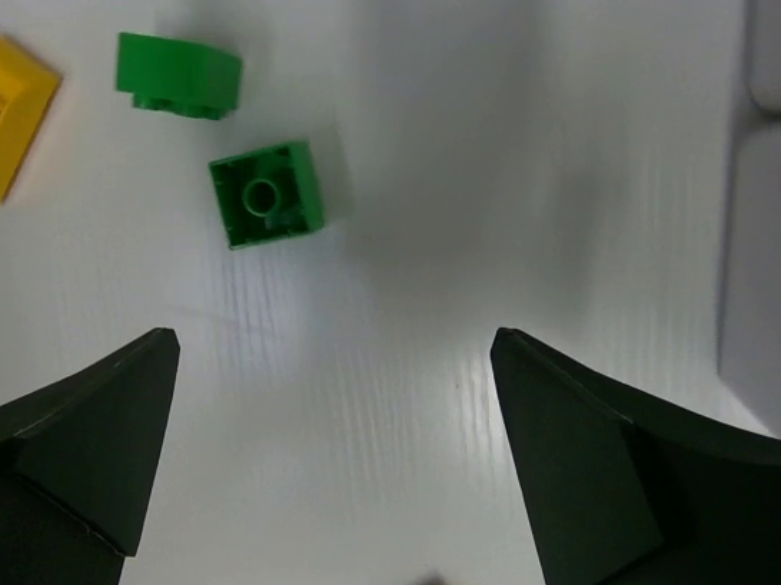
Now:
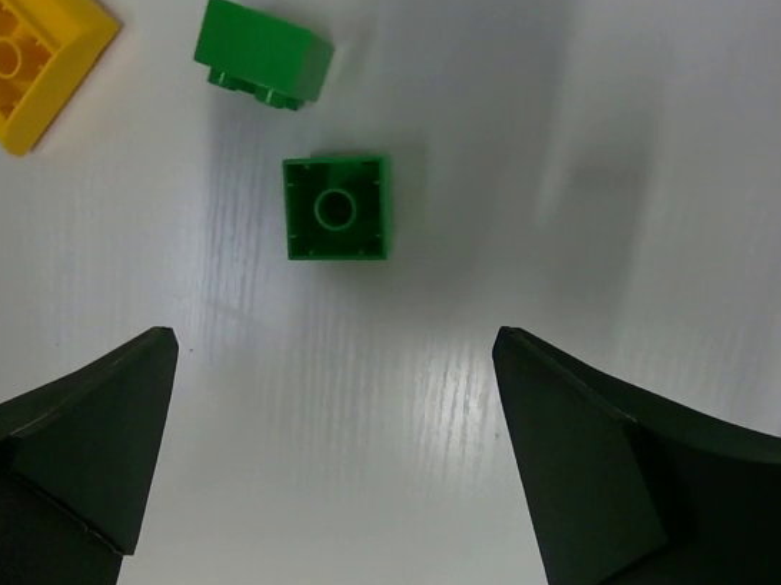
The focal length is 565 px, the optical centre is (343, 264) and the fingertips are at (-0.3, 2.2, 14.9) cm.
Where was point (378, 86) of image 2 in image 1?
[286, 85]
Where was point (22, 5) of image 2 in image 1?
out of view
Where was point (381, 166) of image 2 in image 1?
[293, 150]
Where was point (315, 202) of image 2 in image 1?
[242, 194]
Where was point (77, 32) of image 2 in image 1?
[20, 88]
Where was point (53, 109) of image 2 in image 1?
[15, 160]
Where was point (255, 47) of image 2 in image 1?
[164, 68]
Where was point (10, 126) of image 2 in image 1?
out of view
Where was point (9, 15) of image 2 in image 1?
out of view
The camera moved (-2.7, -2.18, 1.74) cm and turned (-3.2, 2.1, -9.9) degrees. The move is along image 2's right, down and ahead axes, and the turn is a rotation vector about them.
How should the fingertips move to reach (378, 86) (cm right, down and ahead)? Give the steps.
Same point in image 1: (286, 85)
Lens distortion: small
With the camera's turn undone = (286, 85) rotated by (3.2, -2.1, 9.9) degrees = (299, 40)
Shift in x = 299 - 378 = -79 px
Pixels from centre = 299 - 343 = -44 px
Depth = (focal length * move right - pixels from centre * move ahead) / shift = (565 * (-2.7) - (-44) * 1.74) / (-79) = (-1525.5 - (-76.56)) / (-79) = -1448.94 / (-79) = 18.3 cm
Right of the camera = (x - centre x) * depth / focal length = (378 - 343) * 18.3 / 565 = 1.1 cm
Down from the camera = (y - centre y) * depth / focal length = (86 - 264) * 18.3 / 565 = -5.8 cm
Offset = (right, down, depth) - fingertips = (1.1, -5.8, 18.3) - (-0.3, 2.2, 14.9) = (1.4, -8.0, 3.4) cm
Between the fingers? no
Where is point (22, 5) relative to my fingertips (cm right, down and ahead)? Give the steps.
Same point in image 1: out of view, so can't triangulate
Depth by eye: about 18.2 cm
Right of the camera: about -10.5 cm
Down from the camera: about -8.5 cm
Offset = (right, down, depth) - fingertips = (-10.5, -8.5, 18.2) - (-0.3, 2.2, 14.9) = (-10.2, -10.7, 3.3) cm
Between the fingers? no
